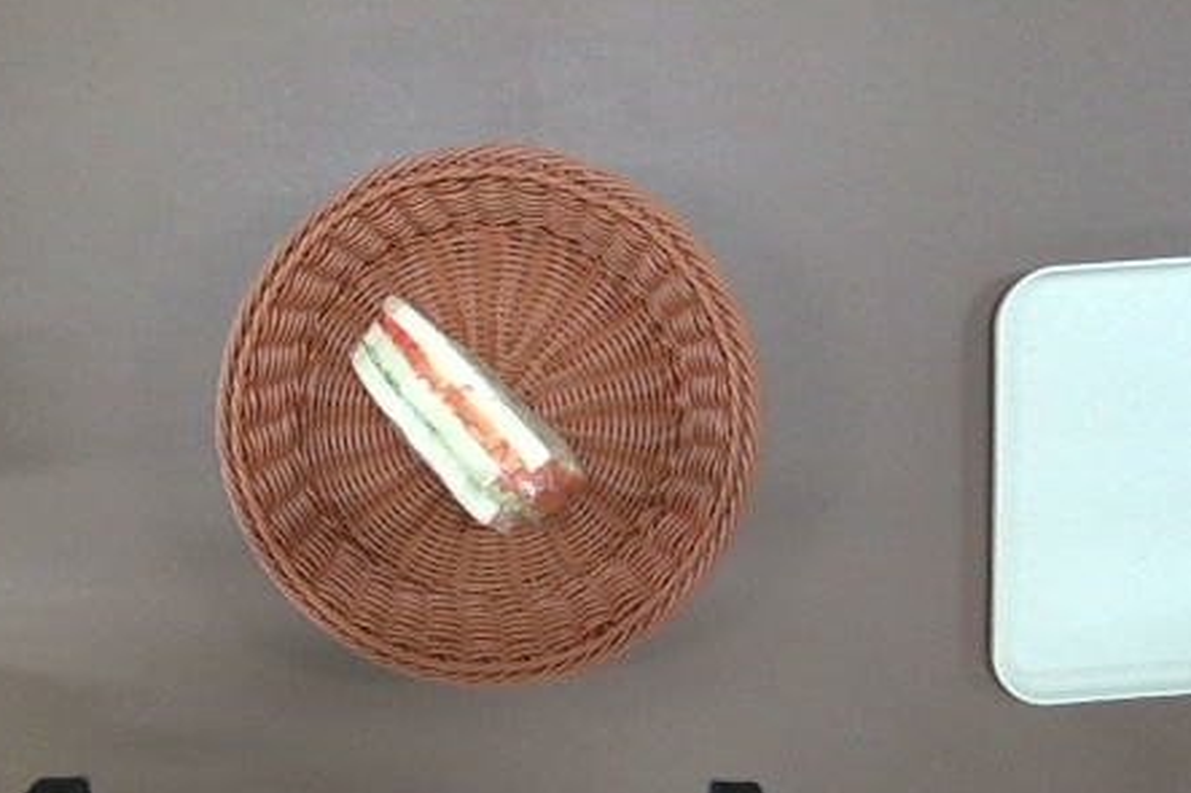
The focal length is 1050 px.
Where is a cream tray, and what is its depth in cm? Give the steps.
Pixel: (1181, 474)
Opposite edges: (1164, 259), (1164, 694)
Size in the image = 694 - 259 = 435 px
Physical size: about 26.7 cm
Depth = focal length * physical size / size in the image = 1050 * 26.7 / 435 = 64.4 cm
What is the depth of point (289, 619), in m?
0.639
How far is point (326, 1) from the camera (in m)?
0.580
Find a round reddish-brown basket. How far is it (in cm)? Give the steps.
Pixel: (657, 509)
Opposite edges: (297, 606), (679, 224)
Size in the image = sqrt((679 - 297)^2 + (606 - 224)^2) = 540 px
Physical size: about 29.2 cm
Depth = focal length * physical size / size in the image = 1050 * 29.2 / 540 = 56.8 cm
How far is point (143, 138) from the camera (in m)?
0.593
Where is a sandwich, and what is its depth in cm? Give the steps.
Pixel: (466, 418)
Opposite edges: (421, 455), (497, 379)
Size in the image = sqrt((497 - 421)^2 + (455 - 379)^2) = 107 px
Physical size: about 5.3 cm
Depth = focal length * physical size / size in the image = 1050 * 5.3 / 107 = 52.0 cm
